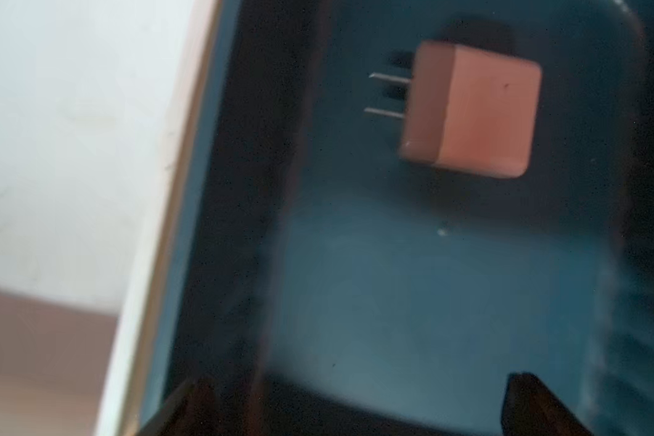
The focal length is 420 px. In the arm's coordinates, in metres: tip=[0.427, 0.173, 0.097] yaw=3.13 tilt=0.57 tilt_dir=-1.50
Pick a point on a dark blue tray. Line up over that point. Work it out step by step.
Dark blue tray: at (420, 314)
Going straight down, the gripper lands at: (372, 315)
Error right in the image ~ 0.020 m
Error up in the image ~ 0.000 m
Image right, in the arm's axes = (cos(yaw), sin(yaw)) = (cos(3.13), sin(3.13)) = (-1.000, 0.012)
Image up, in the arm's axes = (-sin(yaw), cos(yaw)) = (-0.012, -1.000)
Move = error right * image right + error up * image up = 0.020 * (-1.000, 0.012) + 0.000 * (-0.012, -1.000) = (-0.020, 0.000) m
New position = tip + move = (0.427, 0.173) + (-0.020, 0.000) = (0.407, 0.173) m
Distance to move = sqrt((-0.020)**2 + 0.000**2) = 0.02000 m
Lined up before the move (within 0.02 m)? 0.02000 >= 0.02, so no
